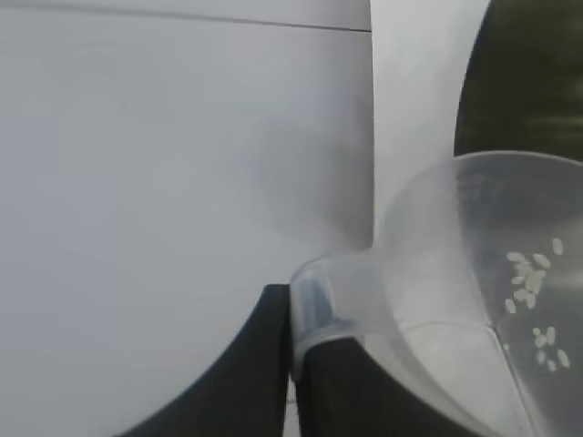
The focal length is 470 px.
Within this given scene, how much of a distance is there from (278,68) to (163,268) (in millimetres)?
220

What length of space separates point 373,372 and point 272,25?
1.432 ft

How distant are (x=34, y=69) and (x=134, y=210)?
0.142 m

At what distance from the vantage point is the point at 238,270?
477 mm

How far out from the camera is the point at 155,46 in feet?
1.440

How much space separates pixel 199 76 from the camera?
458 millimetres

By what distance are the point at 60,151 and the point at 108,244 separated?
0.294ft

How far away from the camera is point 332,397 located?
0.071 m

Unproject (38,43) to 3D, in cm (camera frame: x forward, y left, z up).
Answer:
(39.9, 21.7, 13.4)

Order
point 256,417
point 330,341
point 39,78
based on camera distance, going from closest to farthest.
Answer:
point 256,417 < point 330,341 < point 39,78

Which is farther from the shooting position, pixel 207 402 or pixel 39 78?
pixel 39 78

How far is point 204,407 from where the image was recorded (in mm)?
68

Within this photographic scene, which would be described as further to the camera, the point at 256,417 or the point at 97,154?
the point at 97,154

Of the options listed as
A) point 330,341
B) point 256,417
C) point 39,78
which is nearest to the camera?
point 256,417

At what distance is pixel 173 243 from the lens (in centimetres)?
45.3

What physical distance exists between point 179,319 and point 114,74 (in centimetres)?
23.6

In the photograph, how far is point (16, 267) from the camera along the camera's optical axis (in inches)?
15.54

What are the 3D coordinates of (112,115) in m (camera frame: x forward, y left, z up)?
(0.423, 0.165, 0.079)

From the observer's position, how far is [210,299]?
1.545ft

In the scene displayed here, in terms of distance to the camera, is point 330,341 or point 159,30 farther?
point 159,30

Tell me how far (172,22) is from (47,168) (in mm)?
174

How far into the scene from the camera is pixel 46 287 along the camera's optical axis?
0.405 metres

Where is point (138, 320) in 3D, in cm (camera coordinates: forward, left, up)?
(44.4, 15.0, -10.9)
